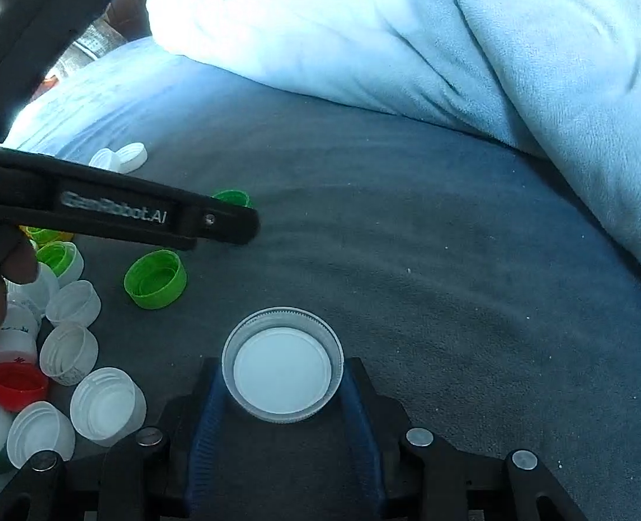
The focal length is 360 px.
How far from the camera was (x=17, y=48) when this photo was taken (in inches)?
2.45

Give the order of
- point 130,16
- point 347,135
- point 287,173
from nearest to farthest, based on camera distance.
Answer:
1. point 287,173
2. point 347,135
3. point 130,16

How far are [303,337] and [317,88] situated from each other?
0.836 feet

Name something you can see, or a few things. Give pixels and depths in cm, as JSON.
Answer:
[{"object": "red cap", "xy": [18, 384], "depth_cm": 11.4}, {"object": "dark grey-blue sheet", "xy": [462, 280], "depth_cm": 14.7}, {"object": "blanket", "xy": [550, 62], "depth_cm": 13.4}, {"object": "lime green cap", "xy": [156, 278], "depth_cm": 16.3}, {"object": "white cap", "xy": [283, 372], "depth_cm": 11.1}]

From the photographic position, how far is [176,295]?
0.16 meters

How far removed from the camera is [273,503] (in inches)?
3.63

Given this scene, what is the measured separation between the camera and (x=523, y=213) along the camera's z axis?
0.563ft

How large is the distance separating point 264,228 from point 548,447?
0.536 ft

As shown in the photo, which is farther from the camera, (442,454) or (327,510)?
(327,510)

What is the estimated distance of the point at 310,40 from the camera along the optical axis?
31.0cm

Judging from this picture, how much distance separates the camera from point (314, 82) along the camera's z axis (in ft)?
0.97

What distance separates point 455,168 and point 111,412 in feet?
0.72

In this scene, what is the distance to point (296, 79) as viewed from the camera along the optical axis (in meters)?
0.31

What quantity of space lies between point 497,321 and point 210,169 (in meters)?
0.20

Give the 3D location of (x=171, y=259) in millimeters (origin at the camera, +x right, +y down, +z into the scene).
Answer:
(-71, -1, 162)

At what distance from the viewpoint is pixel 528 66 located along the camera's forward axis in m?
0.14

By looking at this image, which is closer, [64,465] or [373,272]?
[64,465]

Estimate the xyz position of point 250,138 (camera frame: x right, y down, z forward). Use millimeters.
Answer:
(-53, -96, 264)
